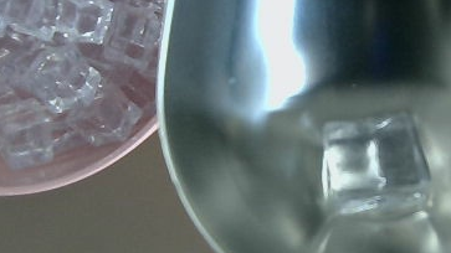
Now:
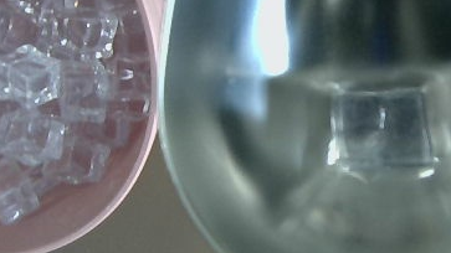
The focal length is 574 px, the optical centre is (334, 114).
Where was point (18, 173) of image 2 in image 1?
[40, 120]
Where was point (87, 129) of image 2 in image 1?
[126, 78]
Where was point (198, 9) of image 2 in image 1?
moved
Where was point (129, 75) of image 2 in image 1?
hidden
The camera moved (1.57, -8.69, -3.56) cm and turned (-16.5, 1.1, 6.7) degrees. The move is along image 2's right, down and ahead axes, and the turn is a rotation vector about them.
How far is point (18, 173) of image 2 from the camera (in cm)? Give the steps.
Match in image 1: (40, 120)
Lens distortion: small
Corrected for the turn = (40, 120) rotated by (16.5, -1.1, -6.7) degrees = (9, -13)
Shift in y = -13 - 173 = -186 px
Pixels from centre = -13 - 114 = -127 px
Depth = (focal length · move down - pixels from centre · move ahead) / shift = (574 · (-8.69) - (-127) · (-3.56)) / (-186) = (-4988.06 - 452.12) / (-186) = -5440.18 / (-186) = 29.2 cm
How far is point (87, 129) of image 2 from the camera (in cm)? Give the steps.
Match in image 1: (126, 78)
Lens distortion: small
Corrected for the turn = (126, 78) rotated by (16.5, -1.1, -6.7) degrees = (88, -69)
Shift in y = -69 - 129 = -198 px
Pixels from centre = -69 - 114 = -183 px
Depth = (focal length · move down - pixels from centre · move ahead) / shift = (574 · (-8.69) - (-183) · (-3.56)) / (-198) = (-4988.06 - 651.48) / (-198) = -5639.54 / (-198) = 28.5 cm
